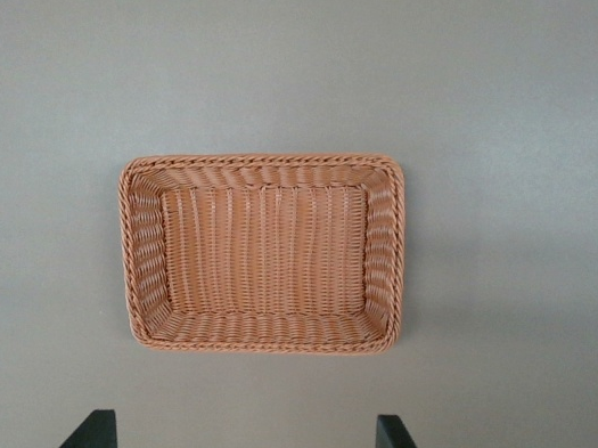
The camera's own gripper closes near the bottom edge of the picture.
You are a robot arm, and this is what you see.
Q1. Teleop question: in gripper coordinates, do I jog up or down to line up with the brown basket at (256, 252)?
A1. Up.

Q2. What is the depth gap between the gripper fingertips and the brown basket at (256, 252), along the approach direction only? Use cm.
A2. 44 centimeters.

